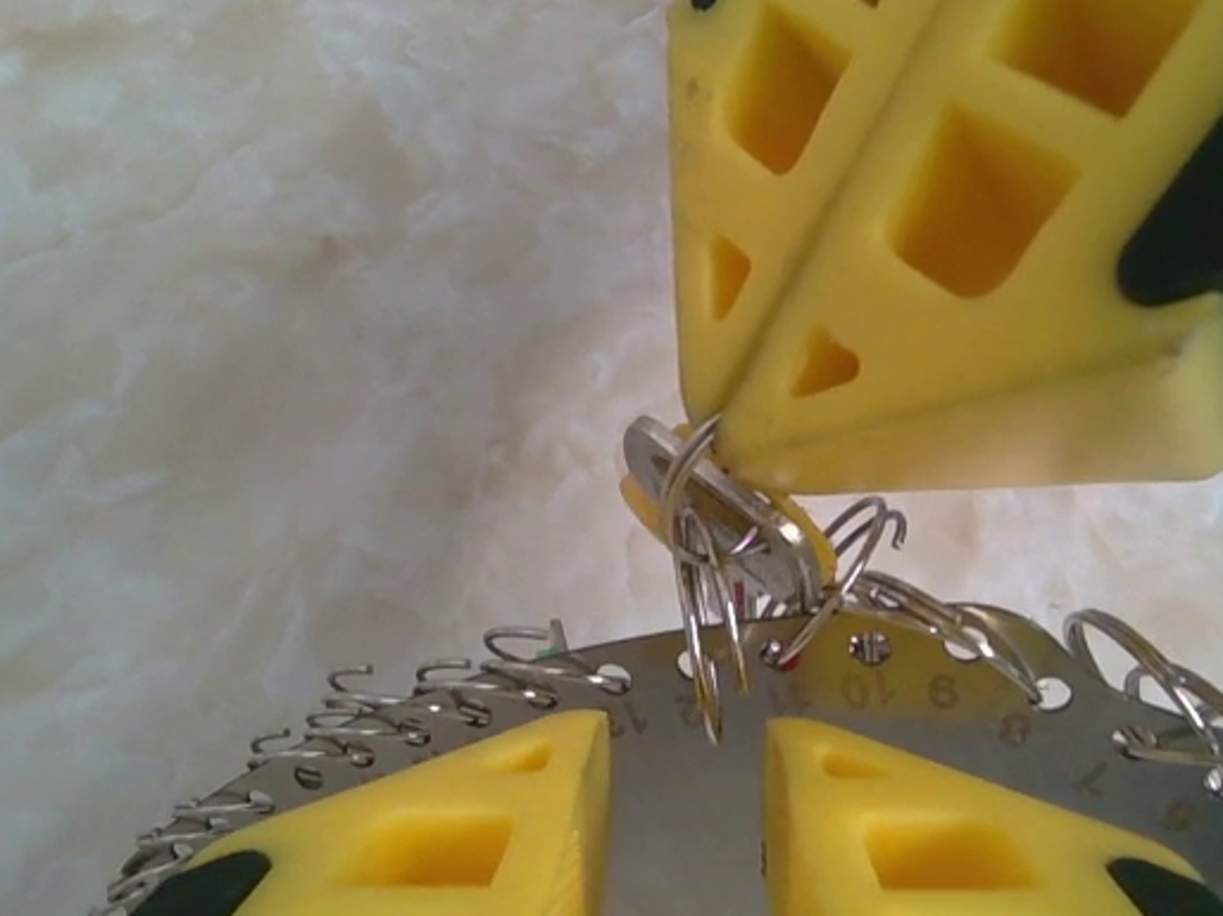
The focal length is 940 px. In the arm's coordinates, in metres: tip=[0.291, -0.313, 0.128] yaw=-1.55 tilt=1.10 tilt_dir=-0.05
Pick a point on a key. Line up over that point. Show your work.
Key: pixel (722, 550)
Spot straight below the gripper: (675, 789)
Gap right in the image ≈ 0.001 m
Gap up in the image ≈ 0.017 m
Image right, in the arm's axes = (cos(yaw), sin(yaw)) = (cos(-1.55), sin(-1.55)) = (0.021, -1.000)
Image up, in the arm's axes = (-sin(yaw), cos(yaw)) = (1.000, 0.021)
Move = gap right * image right + gap up * image up = 0.001 * (0.021, -1.000) + 0.017 * (1.000, 0.021) = (0.017, -0.001) m
Target = tip + move = (0.291, -0.313) + (0.017, -0.001) = (0.308, -0.314) m
Length of the move = sqrt(0.017^2 + (-0.001)^2) = 0.017 m
Lined up already (within 0.02 m)? 0.017 < 0.02, so yes
